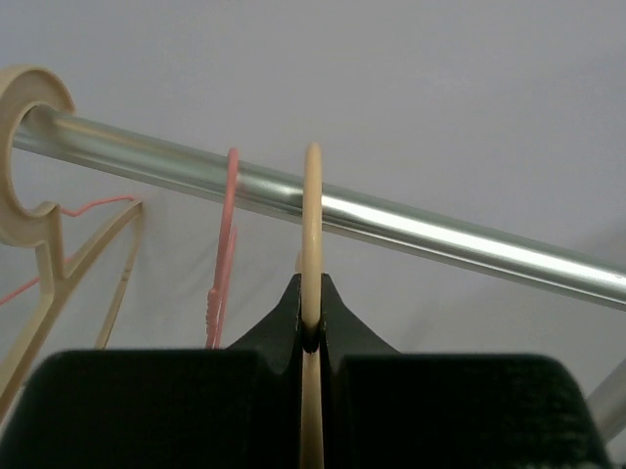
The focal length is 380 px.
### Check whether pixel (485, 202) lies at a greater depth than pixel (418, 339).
no

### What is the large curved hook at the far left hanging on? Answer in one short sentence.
It is hanging on the shiny metal rail.

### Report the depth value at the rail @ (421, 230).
14.8 centimetres

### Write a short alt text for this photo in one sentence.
Hangers on a silver bar in front of a plain grey wall, seen from a gripper's camera.

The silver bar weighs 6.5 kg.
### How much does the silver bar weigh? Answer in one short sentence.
The silver bar weighs 6.5 kg.

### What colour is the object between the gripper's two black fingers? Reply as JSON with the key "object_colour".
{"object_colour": "beige"}

